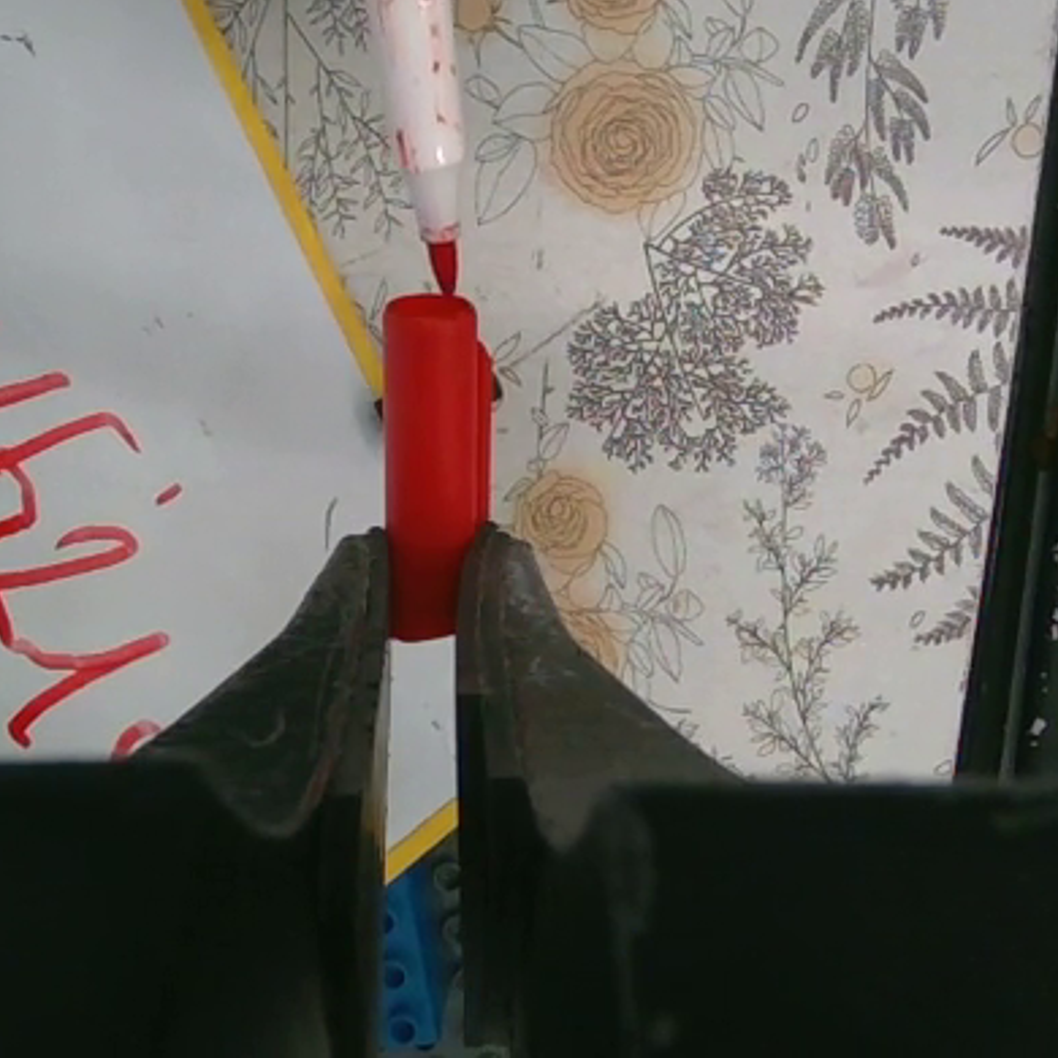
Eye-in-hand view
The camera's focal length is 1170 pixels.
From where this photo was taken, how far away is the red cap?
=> 0.133 metres
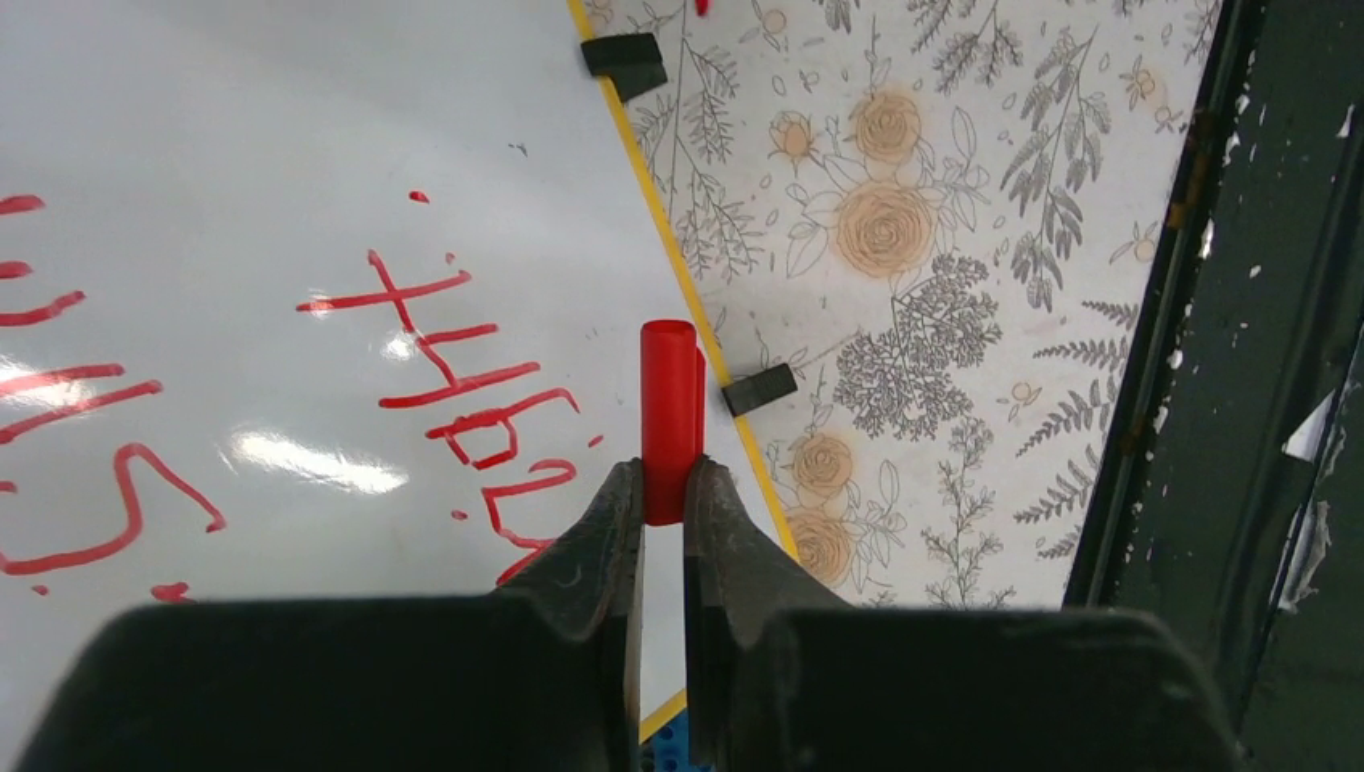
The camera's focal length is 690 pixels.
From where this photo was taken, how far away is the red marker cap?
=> 0.135 metres
